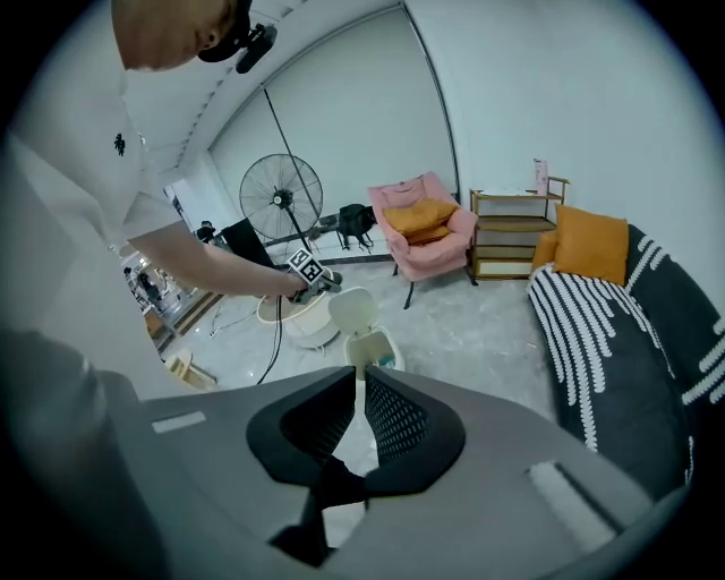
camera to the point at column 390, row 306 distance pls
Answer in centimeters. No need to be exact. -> 139
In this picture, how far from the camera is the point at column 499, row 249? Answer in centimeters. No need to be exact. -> 127
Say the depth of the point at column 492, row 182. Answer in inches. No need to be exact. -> 40
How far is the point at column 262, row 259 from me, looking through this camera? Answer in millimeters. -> 2086
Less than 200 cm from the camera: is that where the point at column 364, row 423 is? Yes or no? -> yes
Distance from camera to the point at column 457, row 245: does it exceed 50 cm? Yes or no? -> yes
